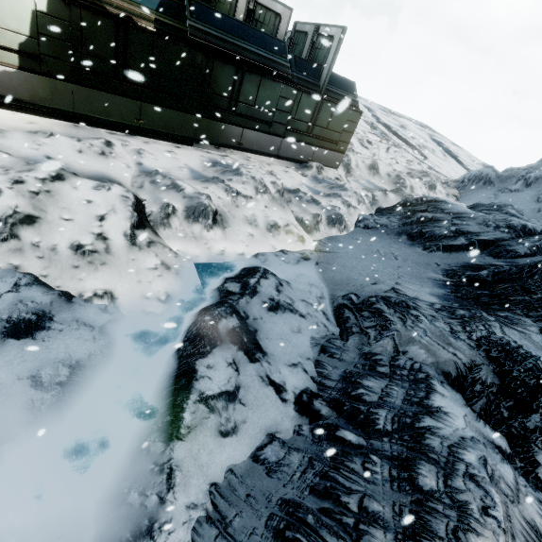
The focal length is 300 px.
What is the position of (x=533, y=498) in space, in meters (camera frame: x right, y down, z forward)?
(2.75, 2.38, 3.17)

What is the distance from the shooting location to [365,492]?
303cm

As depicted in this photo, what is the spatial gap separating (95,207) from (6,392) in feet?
11.9

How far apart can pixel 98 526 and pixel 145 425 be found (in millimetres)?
1017

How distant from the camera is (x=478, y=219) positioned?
1132 cm

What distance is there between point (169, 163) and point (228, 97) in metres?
3.42

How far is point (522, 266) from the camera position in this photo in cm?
782

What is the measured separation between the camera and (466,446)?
331 centimetres

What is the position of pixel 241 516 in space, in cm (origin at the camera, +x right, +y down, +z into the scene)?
(-30, 245, 295)

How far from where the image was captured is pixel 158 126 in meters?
9.99

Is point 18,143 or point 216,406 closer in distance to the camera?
point 216,406

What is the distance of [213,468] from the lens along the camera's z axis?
3.39 meters

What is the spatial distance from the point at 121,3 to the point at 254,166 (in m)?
5.72

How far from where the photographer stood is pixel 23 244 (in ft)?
15.9

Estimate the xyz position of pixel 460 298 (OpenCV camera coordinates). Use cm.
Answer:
(440, 66, 713)

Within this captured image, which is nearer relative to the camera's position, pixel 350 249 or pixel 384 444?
pixel 384 444

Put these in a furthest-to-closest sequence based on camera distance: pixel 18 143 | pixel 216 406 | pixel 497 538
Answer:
pixel 18 143, pixel 216 406, pixel 497 538

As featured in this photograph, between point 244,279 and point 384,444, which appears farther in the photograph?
point 244,279

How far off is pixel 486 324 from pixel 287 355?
357 cm

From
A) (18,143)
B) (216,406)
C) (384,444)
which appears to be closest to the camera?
(384,444)

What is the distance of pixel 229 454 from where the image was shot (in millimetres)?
3588

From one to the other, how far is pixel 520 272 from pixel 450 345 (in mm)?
4222

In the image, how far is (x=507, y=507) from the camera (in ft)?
9.45
